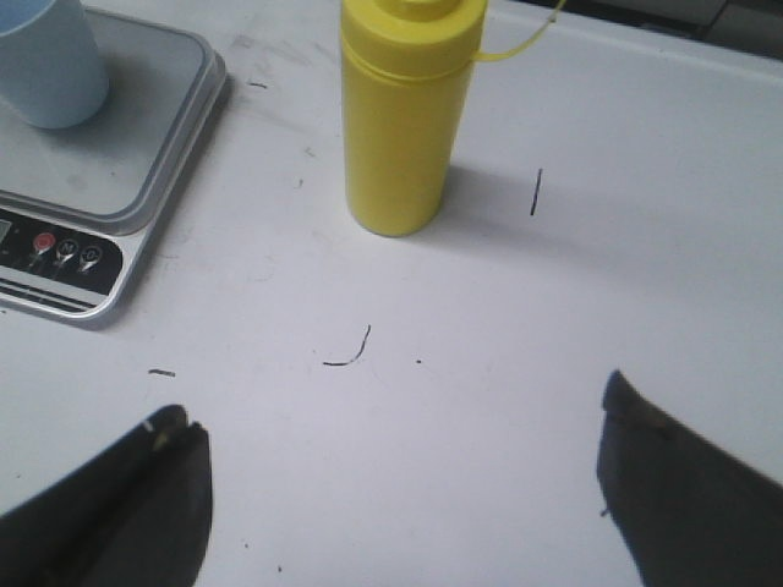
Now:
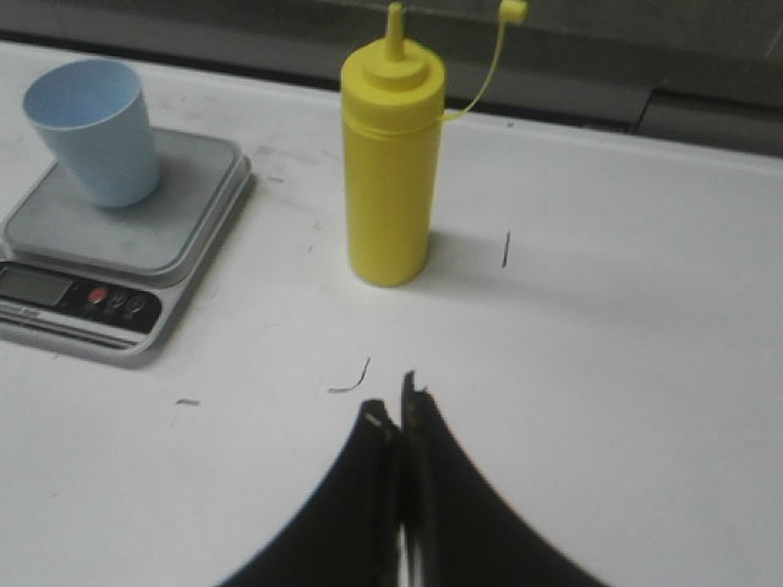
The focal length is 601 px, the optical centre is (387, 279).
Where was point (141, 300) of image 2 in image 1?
[97, 250]
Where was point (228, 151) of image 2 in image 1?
[195, 49]
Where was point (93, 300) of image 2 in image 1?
[39, 248]
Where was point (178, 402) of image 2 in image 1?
[150, 372]
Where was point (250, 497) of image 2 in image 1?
[228, 491]
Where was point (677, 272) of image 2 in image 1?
[732, 228]
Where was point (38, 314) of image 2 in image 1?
out of view
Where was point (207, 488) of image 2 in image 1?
hidden
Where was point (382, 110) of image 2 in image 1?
[396, 47]
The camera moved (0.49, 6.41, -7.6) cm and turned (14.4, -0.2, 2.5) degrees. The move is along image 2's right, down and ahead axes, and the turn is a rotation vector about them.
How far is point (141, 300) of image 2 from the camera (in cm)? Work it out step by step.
Same point in image 1: (97, 250)
Lens distortion: small
Without the rotation = (97, 250) rotated by (-14.4, 0.2, -2.5) degrees = (95, 416)
Shift in y = 416 - 300 = 116 px
Pixels from centre = 416 - 279 = 137 px
Depth = (focal length × move down - pixels from centre × move ahead) / shift = (601 × 6.41 - 137 × (-7.6)) / 116 = (3852.41 - (-1041.2)) / 116 = 4893.61 / 116 = 42.2 cm
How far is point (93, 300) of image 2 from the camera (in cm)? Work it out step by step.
Same point in image 1: (39, 248)
Lens distortion: small
Without the rotation = (39, 248) rotated by (-14.4, 0.2, -2.5) degrees = (36, 416)
Shift in y = 416 - 300 = 116 px
Pixels from centre = 416 - 279 = 137 px
Depth = (focal length × move down - pixels from centre × move ahead) / shift = (601 × 6.41 - 137 × (-7.6)) / 116 = (3852.41 - (-1041.2)) / 116 = 4893.61 / 116 = 42.2 cm
